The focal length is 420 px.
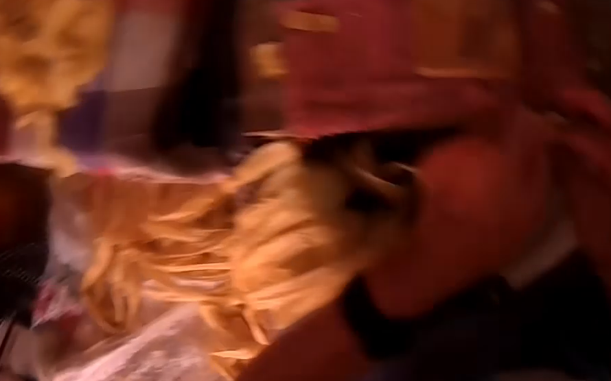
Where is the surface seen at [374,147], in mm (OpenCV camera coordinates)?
(71, -46, 437)

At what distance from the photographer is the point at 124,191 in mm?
704

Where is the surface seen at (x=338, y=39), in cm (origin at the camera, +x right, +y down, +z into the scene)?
(2.9, -14.4, 38.2)

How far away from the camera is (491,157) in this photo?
240mm

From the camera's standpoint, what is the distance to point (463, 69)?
34.8 cm

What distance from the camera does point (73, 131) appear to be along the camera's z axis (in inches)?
14.07

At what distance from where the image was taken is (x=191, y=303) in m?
0.676

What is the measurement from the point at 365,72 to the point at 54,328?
0.850 meters

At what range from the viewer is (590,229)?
0.231 meters

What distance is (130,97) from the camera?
0.376 m

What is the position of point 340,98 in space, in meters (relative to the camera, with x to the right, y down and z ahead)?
(0.031, -0.085, 0.382)

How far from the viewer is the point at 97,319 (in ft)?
2.266

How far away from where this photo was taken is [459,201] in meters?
0.246
